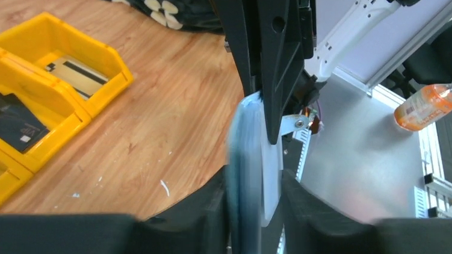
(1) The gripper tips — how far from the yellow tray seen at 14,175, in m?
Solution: Around 0.400 meters to the yellow tray seen at 14,175.
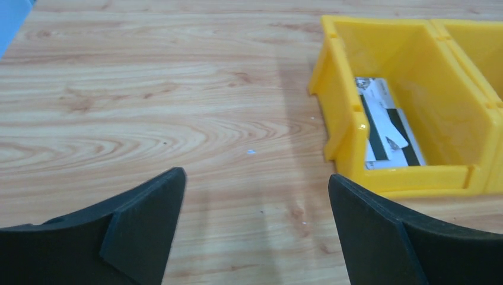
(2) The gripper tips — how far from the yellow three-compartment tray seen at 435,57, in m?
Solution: Around 0.227 meters to the yellow three-compartment tray.
